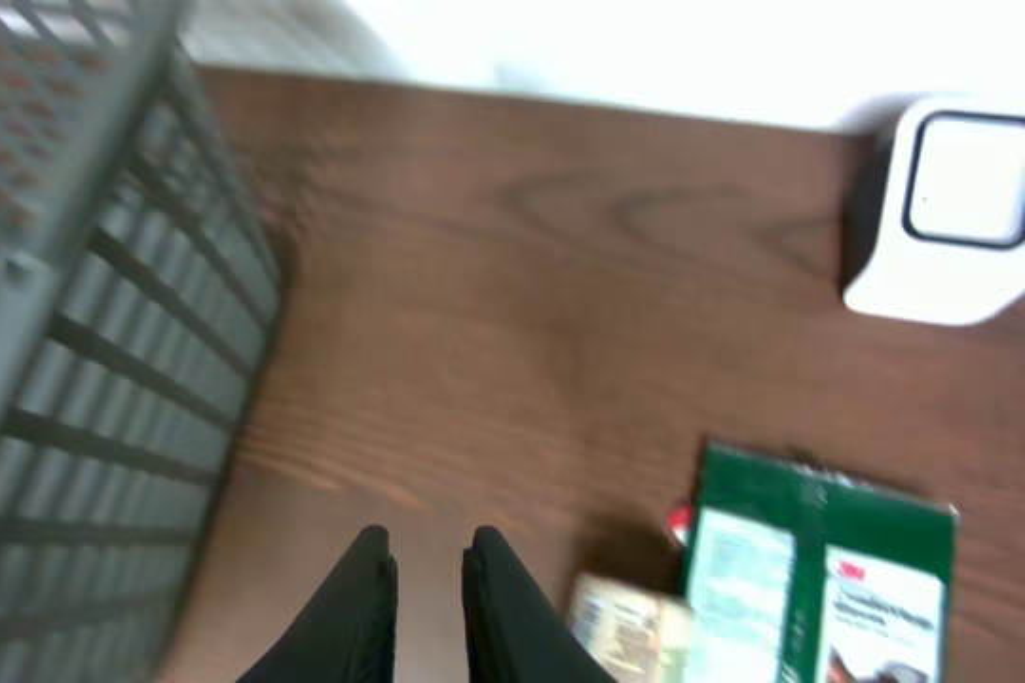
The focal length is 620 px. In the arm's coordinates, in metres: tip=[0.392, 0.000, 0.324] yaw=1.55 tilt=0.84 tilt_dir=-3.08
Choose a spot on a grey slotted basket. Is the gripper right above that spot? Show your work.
Grey slotted basket: at (44, 266)
Spot straight below the gripper: (465, 580)
Error right in the image ≈ -0.125 m
Error up in the image ≈ 0.088 m
Image right, in the arm's axes = (cos(yaw), sin(yaw)) = (cos(1.55), sin(1.55)) = (0.021, 1.000)
Image up, in the arm's axes = (-sin(yaw), cos(yaw)) = (-1.000, 0.021)
Move = error right * image right + error up * image up = -0.125 * (0.021, 1.000) + 0.088 * (-1.000, 0.021) = (-0.091, -0.123) m
New position = tip + move = (0.392, 0.000) + (-0.091, -0.123) = (0.301, -0.123) m
Length of the move = sqrt((-0.091)^2 + (-0.123)^2) = 0.153 m
Lined up (within 0.02 m)? 0.153 >= 0.02, so no
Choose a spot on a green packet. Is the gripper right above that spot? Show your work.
Green packet: at (820, 551)
Spot straight below the gripper: (465, 580)
Error right in the image ≈ 0.210 m
Error up in the image ≈ 0.016 m
Image right, in the arm's axes = (cos(yaw), sin(yaw)) = (cos(1.55), sin(1.55)) = (0.021, 1.000)
Image up, in the arm's axes = (-sin(yaw), cos(yaw)) = (-1.000, 0.021)
Move = error right * image right + error up * image up = 0.210 * (0.021, 1.000) + 0.016 * (-1.000, 0.021) = (-0.012, 0.210) m
New position = tip + move = (0.392, 0.000) + (-0.012, 0.210) = (0.380, 0.210) m
Length of the move = sqrt((-0.012)^2 + 0.210^2) = 0.210 m
Lined up (within 0.02 m)? 0.210 >= 0.02, so no
